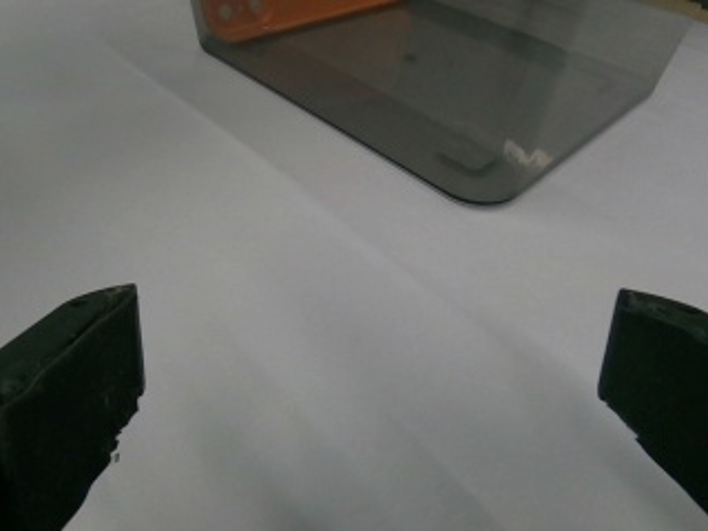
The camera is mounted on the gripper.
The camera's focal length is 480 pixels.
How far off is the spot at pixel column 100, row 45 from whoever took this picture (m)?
0.294 m
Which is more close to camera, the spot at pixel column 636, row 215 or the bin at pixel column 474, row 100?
The spot at pixel column 636, row 215
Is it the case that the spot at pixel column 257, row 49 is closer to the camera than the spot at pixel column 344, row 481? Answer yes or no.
No
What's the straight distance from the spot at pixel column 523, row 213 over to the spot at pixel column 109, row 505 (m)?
0.174 m
